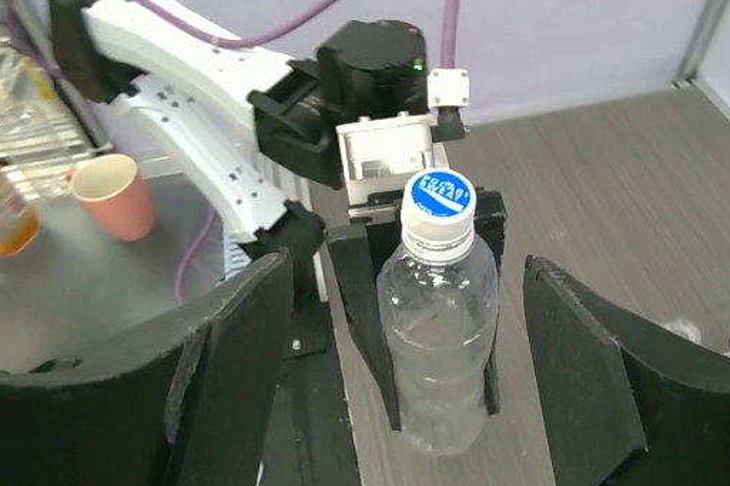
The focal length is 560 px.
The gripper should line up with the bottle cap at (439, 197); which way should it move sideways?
Right.
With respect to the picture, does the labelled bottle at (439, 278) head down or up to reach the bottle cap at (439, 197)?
Up.
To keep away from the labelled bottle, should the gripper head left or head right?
Left.
